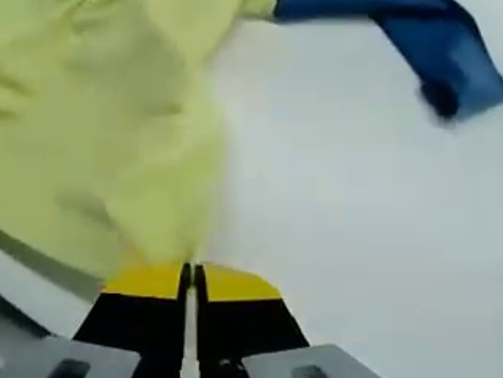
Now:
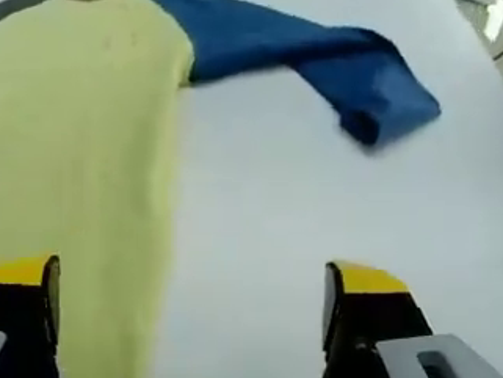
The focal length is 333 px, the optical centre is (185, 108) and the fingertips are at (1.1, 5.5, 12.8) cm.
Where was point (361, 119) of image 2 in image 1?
[440, 88]
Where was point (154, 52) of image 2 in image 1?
out of view
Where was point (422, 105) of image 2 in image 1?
[494, 86]
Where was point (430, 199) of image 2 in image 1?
[490, 183]
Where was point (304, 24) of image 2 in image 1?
out of view
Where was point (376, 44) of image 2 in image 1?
[457, 14]
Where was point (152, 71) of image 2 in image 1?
[233, 1]
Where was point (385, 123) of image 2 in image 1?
[462, 97]
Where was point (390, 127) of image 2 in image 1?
[467, 102]
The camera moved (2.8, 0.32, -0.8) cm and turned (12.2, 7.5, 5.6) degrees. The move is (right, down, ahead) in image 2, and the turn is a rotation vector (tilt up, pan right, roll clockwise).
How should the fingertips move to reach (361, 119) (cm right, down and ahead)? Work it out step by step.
In image 1: (440, 88)
Lens distortion: too large to triangulate
Depth by eye ≈ 21.6 cm
Right of the camera ≈ 12.7 cm
Down from the camera ≈ 0.8 cm
Offset = (right, down, depth) - fingertips = (12.7, 0.8, 21.6) - (1.1, 5.5, 12.8) = (11.6, -4.7, 8.8) cm
Would the fingertips close on that exact spot? no
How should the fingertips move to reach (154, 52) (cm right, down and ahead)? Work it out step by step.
In image 1: out of view, so can't triangulate
Depth by eye ≈ 28.9 cm
Right of the camera = (x - centre x) * depth / focal length = (154 - 185) * 28.9 / 333 = -2.7 cm
Down from the camera = (y - centre y) * depth / focal length = (52 - 108) * 28.9 / 333 = -4.9 cm
Offset = (right, down, depth) - fingertips = (-2.7, -4.9, 28.9) - (1.1, 5.5, 12.8) = (-3.8, -10.4, 16.1) cm
Would the fingertips close on that exact spot? no
